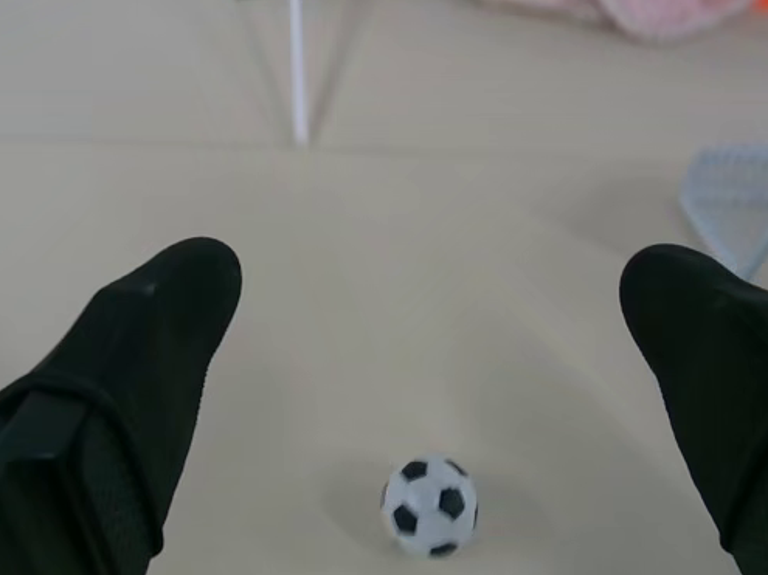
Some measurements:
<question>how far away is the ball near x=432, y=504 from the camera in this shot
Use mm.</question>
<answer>Somewhere near 150 mm.</answer>
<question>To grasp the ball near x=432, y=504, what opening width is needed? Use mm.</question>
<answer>It measures about 24 mm.</answer>
